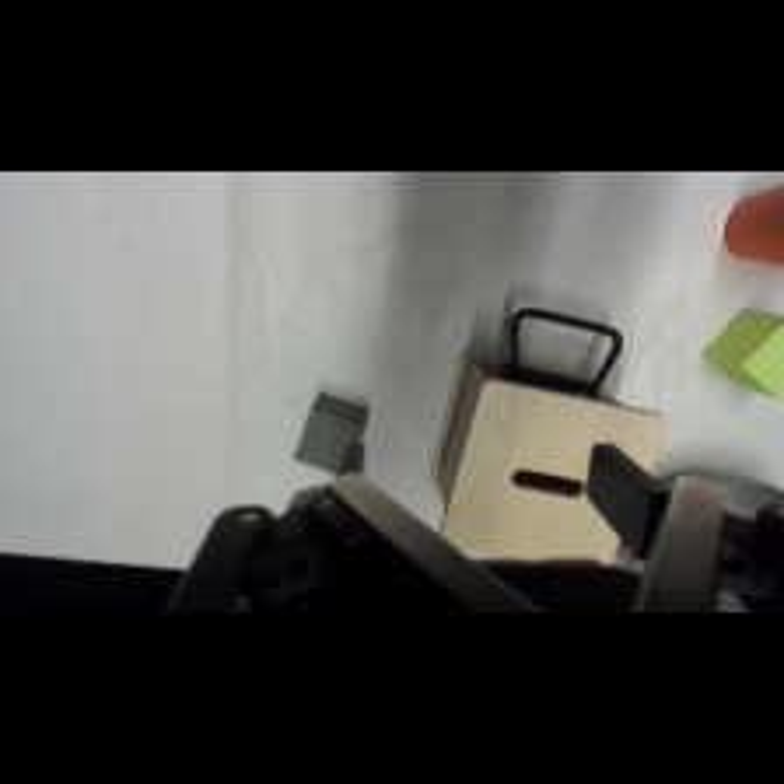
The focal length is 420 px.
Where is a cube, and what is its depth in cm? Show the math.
Pixel: (330, 432)
Opposite edges: (305, 424), (361, 443)
Apparent size = sqrt((361 - 305)**2 + (443 - 424)**2) = 59 px
Actual size ~ 5.6 cm
Distance = focal length * actual size / apparent size = 420 * 5.6 / 59 = 39.9 cm
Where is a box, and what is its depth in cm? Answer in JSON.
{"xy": [533, 460], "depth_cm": 34.9}
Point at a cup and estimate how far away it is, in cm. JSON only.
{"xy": [761, 225], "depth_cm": 36.1}
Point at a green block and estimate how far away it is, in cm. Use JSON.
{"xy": [754, 351], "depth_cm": 38.2}
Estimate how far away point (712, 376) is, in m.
0.443
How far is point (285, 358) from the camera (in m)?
0.439
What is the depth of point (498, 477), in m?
0.355
